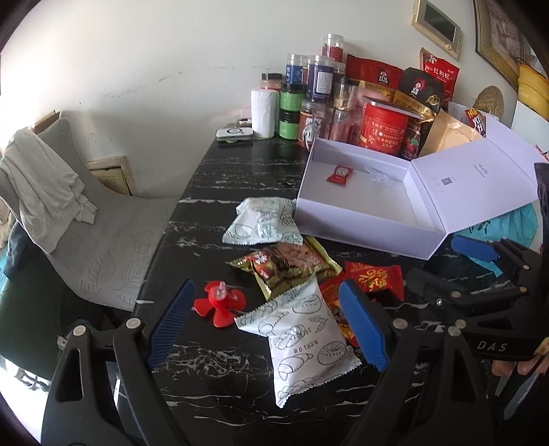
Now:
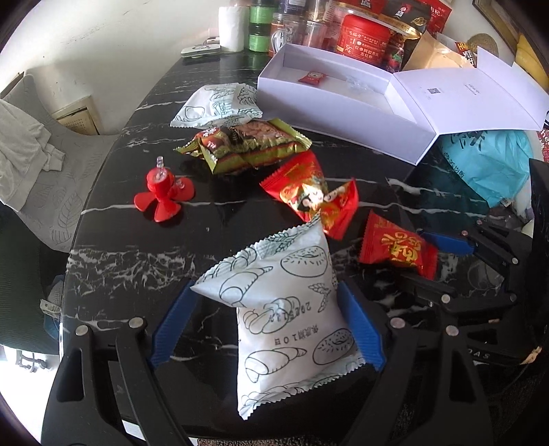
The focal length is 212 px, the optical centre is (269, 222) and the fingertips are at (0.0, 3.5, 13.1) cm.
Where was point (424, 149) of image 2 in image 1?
[435, 246]
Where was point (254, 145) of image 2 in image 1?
[297, 273]
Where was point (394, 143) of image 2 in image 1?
[409, 246]
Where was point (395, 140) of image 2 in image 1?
[410, 243]
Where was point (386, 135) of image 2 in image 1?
[402, 240]
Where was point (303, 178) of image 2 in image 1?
[335, 299]
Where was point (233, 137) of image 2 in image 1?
[280, 264]
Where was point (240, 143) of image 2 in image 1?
[285, 270]
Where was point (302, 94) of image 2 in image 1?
[333, 213]
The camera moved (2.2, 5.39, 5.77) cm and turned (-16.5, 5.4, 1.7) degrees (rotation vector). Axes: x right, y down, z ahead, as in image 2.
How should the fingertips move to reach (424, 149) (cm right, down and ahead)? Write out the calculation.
In image 1: (435, 246)
Lens distortion: too large to triangulate
Depth: about 21.6 cm
Right of the camera: about 21.0 cm
Down from the camera: about -9.8 cm
Offset = (right, down, depth) - fingertips = (21.0, -9.8, 21.6) - (0.0, 3.5, 13.1) = (21.0, -13.3, 8.5) cm
Would the fingertips close on that exact spot? no
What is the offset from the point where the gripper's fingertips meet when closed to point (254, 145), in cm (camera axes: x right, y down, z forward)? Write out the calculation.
In image 1: (297, 273)
Lens distortion: too large to triangulate
Depth: about 17.4 cm
Right of the camera: about -1.3 cm
Down from the camera: about -6.6 cm
Offset = (right, down, depth) - fingertips = (-1.3, -6.6, 17.4) - (0.0, 3.5, 13.1) = (-1.3, -10.1, 4.3) cm
Would the fingertips close on that exact spot? no
